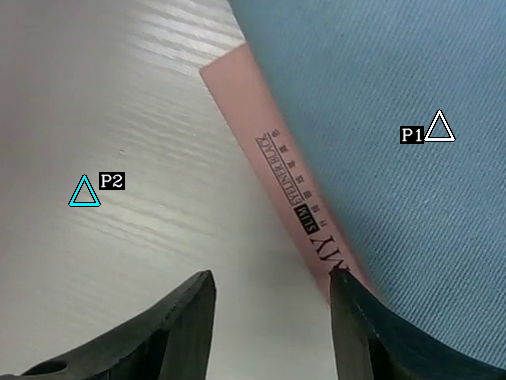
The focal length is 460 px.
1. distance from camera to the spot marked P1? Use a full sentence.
From the viewpoint of this photo, the spot marked P1 is 13.8 cm away.
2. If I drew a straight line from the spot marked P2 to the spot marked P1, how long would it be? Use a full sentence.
The Euclidean distance from the spot marked P2 to the spot marked P1 measures 13.4 cm.
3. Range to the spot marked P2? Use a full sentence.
The spot marked P2 has a depth from the camera of 18.6 cm.
